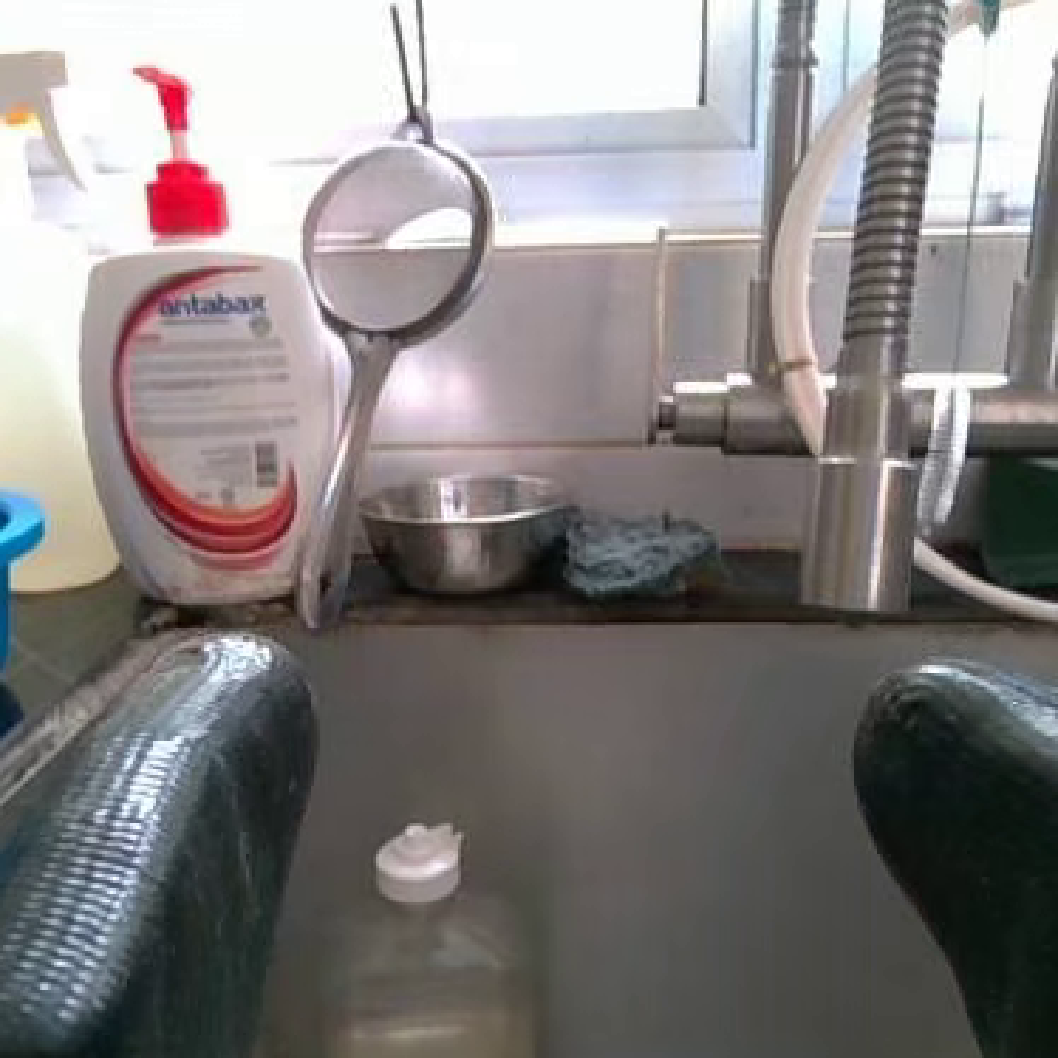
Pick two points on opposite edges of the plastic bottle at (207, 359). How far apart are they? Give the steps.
Actual size ≈ 15.6 cm
Edge pixels: (207, 173), (207, 603)
Size in the image = 603 − 173 = 430 px
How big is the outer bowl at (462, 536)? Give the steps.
Actual size ≈ 7.3 cm
Edge pixels: (369, 536), (561, 536)
Size in the image = 561 − 369 = 192 px
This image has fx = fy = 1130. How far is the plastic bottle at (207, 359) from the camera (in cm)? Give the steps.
Distance = focal length × actual size ÷ size in the image = 1130 × 15.6 ÷ 430 = 41.0 cm
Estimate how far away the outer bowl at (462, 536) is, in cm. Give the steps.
Distance = focal length × actual size ÷ size in the image = 1130 × 7.3 ÷ 192 = 43.0 cm
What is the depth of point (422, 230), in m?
0.432
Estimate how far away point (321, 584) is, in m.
0.431
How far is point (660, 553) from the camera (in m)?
0.424
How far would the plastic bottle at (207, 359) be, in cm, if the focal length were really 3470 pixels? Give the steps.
Distance = focal length × actual size ÷ size in the image = 3470 × 15.6 ÷ 430 = 125.9 cm
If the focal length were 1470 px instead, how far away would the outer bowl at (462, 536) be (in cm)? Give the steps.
Distance = focal length × actual size ÷ size in the image = 1470 × 7.3 ÷ 192 = 55.9 cm
